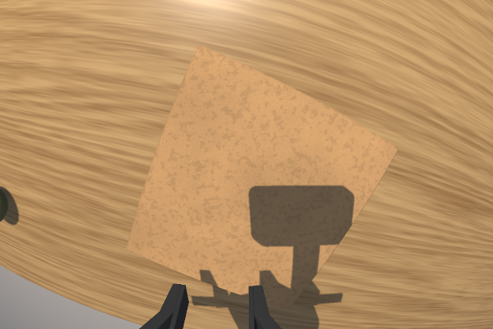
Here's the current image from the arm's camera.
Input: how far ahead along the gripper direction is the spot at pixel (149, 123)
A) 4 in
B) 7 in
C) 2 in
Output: A
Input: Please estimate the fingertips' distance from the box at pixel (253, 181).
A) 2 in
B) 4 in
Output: A
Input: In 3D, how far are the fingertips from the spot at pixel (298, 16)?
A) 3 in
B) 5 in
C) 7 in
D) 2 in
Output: C
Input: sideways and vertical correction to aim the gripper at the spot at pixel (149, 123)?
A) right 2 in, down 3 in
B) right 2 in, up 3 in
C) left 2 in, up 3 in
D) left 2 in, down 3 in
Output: C
